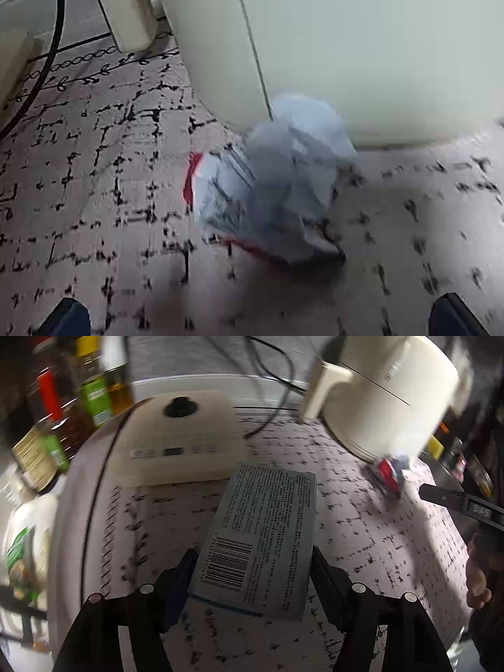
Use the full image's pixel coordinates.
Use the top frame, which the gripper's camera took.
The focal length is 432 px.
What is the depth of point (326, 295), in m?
0.179
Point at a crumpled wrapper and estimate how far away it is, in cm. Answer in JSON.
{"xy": [276, 186], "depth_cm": 16.4}
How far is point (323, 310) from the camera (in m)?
0.175
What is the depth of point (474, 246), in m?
0.174
